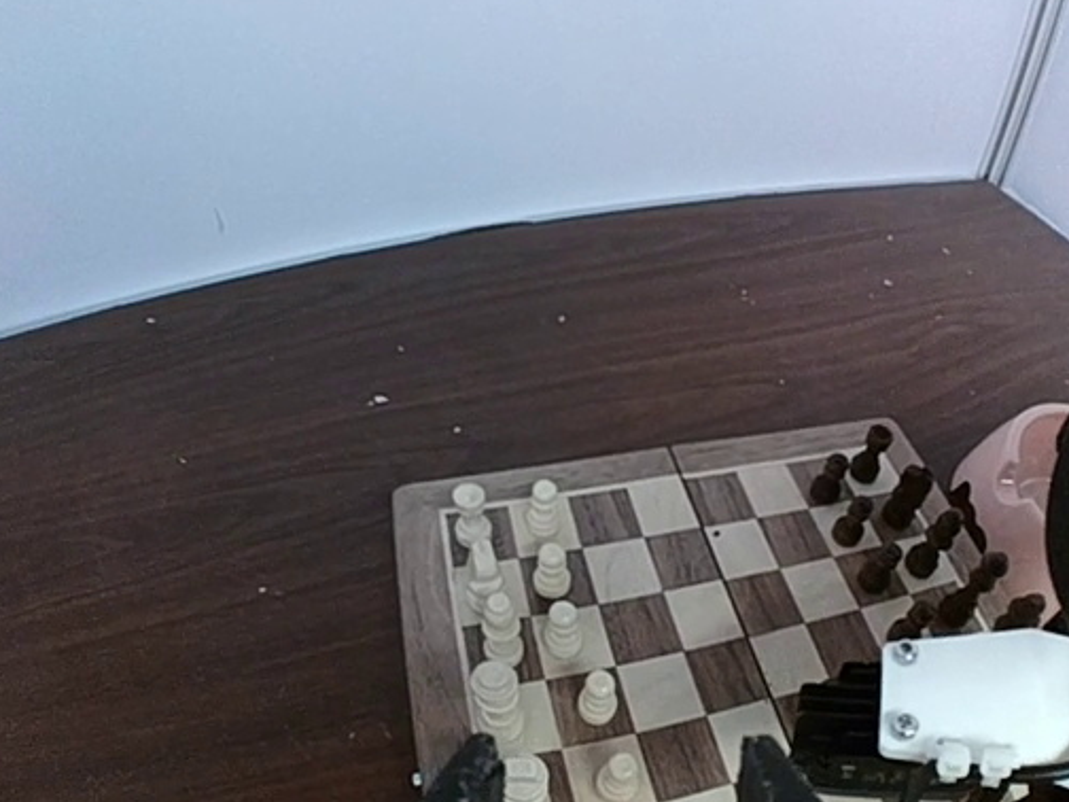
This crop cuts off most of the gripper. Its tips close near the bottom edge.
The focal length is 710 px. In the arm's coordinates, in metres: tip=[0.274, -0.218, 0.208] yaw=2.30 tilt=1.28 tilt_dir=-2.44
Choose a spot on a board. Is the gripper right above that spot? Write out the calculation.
Board: at (715, 595)
Spot straight below the gripper: below the image
Error right in the image ≈ 0.059 m
Error up in the image ≈ 0.141 m
Image right, in the arm's axes = (cos(yaw), sin(yaw)) = (cos(2.30), sin(2.30)) = (-0.666, 0.746)
Image up, in the arm's axes = (-sin(yaw), cos(yaw)) = (-0.746, -0.666)
Move = error right * image right + error up * image up = 0.059 * (-0.666, 0.746) + 0.141 * (-0.746, -0.666) = (-0.144, -0.050) m
Goal = tip + move = (0.274, -0.218) + (-0.144, -0.050) = (0.130, -0.268) m
Length of the move = sqrt((-0.144)^2 + (-0.050)^2) = 0.152 m
Lined up (within 0.02 m)? 0.152 >= 0.02, so no
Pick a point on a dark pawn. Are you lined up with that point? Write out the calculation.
Dark pawn: at (881, 440)
Spot straight below the gripper: below the image
Error right in the image ≈ 0.148 m
Error up in the image ≈ 0.217 m
Image right, in the arm's axes = (cos(yaw), sin(yaw)) = (cos(2.30), sin(2.30)) = (-0.666, 0.746)
Image up, in the arm's axes = (-sin(yaw), cos(yaw)) = (-0.746, -0.666)
Move = error right * image right + error up * image up = 0.148 * (-0.666, 0.746) + 0.217 * (-0.746, -0.666) = (-0.260, -0.034) m
Goal = tip + move = (0.274, -0.218) + (-0.260, -0.034) = (0.014, -0.252) m
Length of the move = sqrt((-0.260)^2 + (-0.034)^2) = 0.262 m
Lined up (within 0.02 m)? 0.262 >= 0.02, so no
